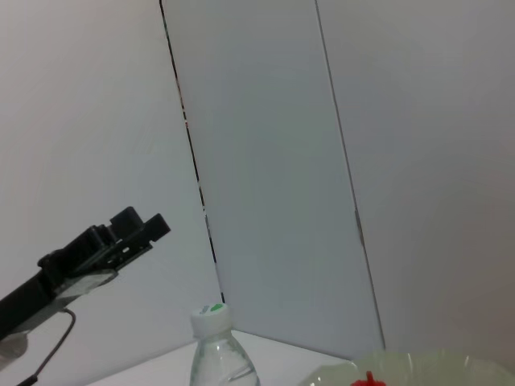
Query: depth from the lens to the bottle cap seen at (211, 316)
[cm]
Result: Roughly 38.6 cm.
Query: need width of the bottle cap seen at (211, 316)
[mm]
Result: Roughly 31 mm.
